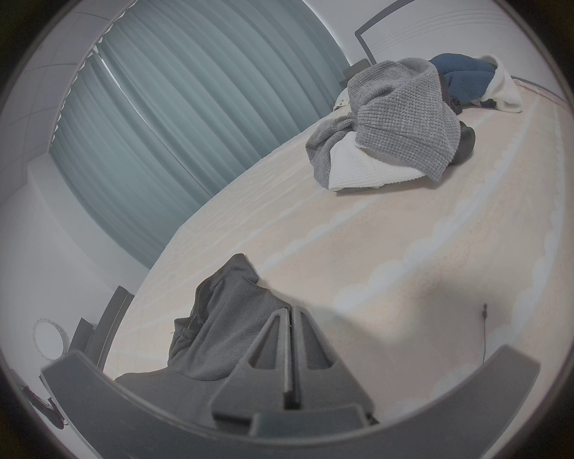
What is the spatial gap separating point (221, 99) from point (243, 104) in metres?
0.185

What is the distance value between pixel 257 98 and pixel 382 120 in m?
1.328

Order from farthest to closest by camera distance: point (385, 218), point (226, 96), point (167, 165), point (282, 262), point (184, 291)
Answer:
point (167, 165), point (226, 96), point (184, 291), point (282, 262), point (385, 218)

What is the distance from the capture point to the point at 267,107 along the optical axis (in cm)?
103.6

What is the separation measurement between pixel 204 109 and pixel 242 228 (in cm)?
130.6

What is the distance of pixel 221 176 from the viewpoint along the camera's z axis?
1300 mm

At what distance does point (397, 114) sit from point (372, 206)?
8.7 cm

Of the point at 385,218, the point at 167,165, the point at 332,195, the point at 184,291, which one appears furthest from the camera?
the point at 167,165

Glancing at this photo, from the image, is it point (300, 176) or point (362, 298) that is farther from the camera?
point (300, 176)

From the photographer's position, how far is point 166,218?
4.798ft

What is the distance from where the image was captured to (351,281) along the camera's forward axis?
0.104m

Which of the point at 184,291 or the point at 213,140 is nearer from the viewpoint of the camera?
the point at 184,291

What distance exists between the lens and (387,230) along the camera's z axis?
0.371ft

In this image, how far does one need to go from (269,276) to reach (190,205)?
161.0 cm

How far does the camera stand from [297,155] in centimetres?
44.9

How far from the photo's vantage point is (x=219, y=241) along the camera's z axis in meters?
0.330

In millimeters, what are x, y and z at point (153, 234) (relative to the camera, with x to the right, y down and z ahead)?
(-1636, 65, 1551)

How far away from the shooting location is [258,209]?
1.035 feet

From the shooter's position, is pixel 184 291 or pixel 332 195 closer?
pixel 332 195

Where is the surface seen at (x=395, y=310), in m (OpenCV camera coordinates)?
(0.064, 0.048, 0.074)

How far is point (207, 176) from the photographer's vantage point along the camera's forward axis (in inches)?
50.40

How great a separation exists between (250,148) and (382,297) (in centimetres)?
138.2

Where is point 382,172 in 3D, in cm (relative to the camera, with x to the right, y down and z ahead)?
(9.0, -5.4, 12.7)
